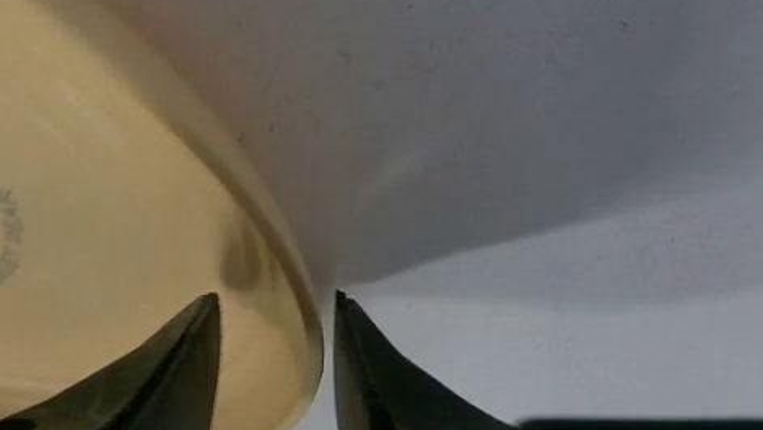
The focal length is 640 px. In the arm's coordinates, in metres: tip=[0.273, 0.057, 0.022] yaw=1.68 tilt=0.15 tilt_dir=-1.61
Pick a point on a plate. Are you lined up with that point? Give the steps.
Plate: at (0, 188)
Going straight down, the gripper lands at: (274, 312)
Gap right in the picture ≈ -0.060 m
Gap up in the picture ≈ 0.028 m
Picture right, in the arm's axes = (cos(yaw), sin(yaw)) = (cos(1.68), sin(1.68)) = (-0.109, 0.994)
Picture up, in the arm's axes = (-sin(yaw), cos(yaw)) = (-0.994, -0.109)
Move = gap right * picture right + gap up * picture up = -0.060 * (-0.109, 0.994) + 0.028 * (-0.994, -0.109) = (-0.021, -0.063) m
New position = tip + move = (0.273, 0.057) + (-0.021, -0.063) = (0.252, -0.006) m
Distance to move = sqrt((-0.021)^2 + (-0.063)^2) = 0.066 m
Lined up (within 0.02 m)? 0.066 >= 0.02, so no
